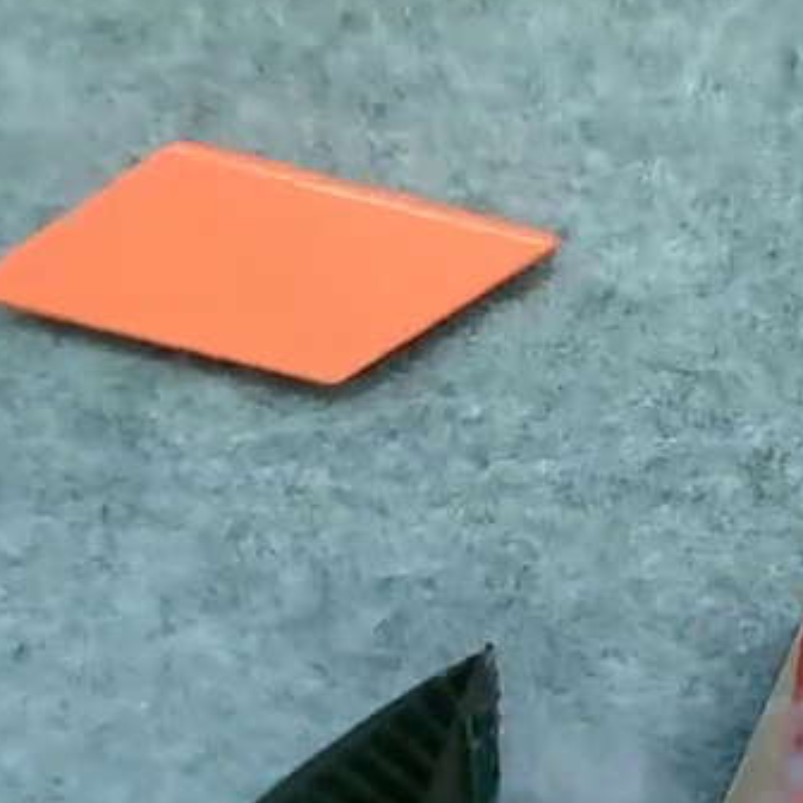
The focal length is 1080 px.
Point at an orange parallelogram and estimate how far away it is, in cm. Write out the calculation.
Pixel: (240, 259)
Opposite edges: (239, 361), (286, 166)
Apparent span = √((286 - 239)² + (361 - 166)²) = 201 px
True span ≈ 2.5 cm
Distance = focal length × true span / apparent span = 1080 × 2.5 / 201 = 13.4 cm
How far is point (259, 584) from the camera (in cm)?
16.0
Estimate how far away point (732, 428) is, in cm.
15.2
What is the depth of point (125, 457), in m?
0.154
